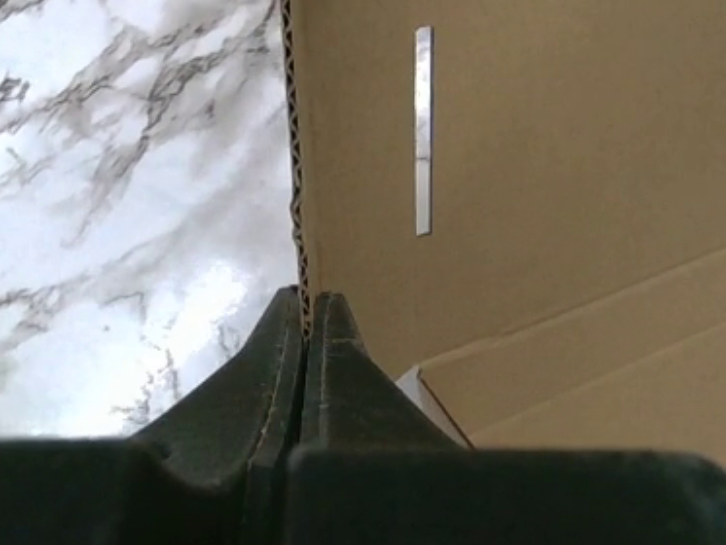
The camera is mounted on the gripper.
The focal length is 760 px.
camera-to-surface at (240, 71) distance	32 cm
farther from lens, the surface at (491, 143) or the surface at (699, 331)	the surface at (699, 331)
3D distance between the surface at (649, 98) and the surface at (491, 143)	5 cm
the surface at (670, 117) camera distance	20 cm
